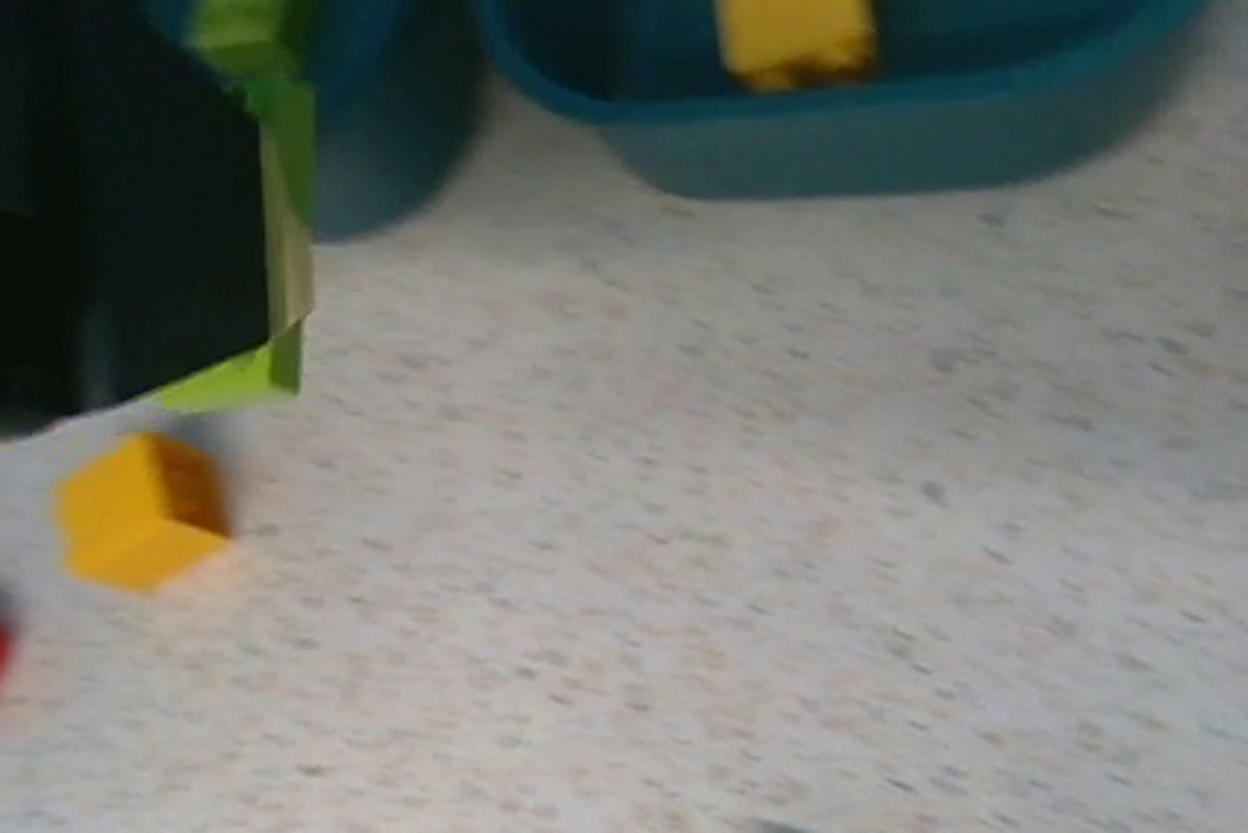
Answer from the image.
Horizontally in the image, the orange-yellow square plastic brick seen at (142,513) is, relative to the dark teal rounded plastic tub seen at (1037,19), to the left.
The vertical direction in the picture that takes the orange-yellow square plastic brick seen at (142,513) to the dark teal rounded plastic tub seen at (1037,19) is up.
